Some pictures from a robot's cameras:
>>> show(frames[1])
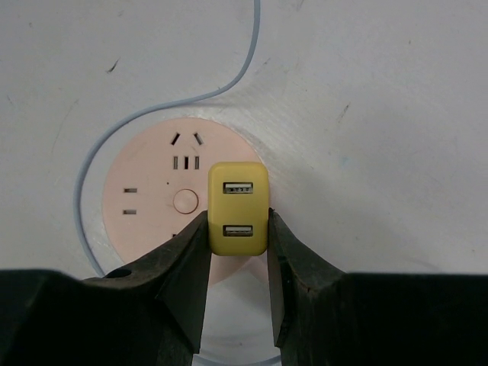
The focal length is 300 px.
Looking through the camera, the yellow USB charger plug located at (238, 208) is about 13cm away.
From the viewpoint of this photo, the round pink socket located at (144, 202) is 19cm away.
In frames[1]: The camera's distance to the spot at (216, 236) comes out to 11cm.
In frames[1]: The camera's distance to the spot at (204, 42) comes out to 20cm.
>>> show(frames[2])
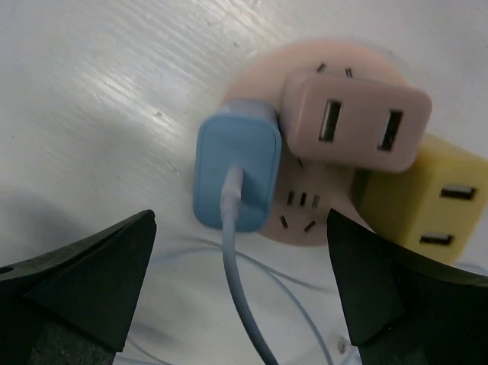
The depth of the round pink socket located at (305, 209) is 15cm.
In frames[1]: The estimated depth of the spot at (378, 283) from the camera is 3cm.
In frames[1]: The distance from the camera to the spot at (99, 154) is 20cm.
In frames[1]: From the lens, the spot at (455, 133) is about 19cm away.
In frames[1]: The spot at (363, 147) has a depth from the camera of 19cm.
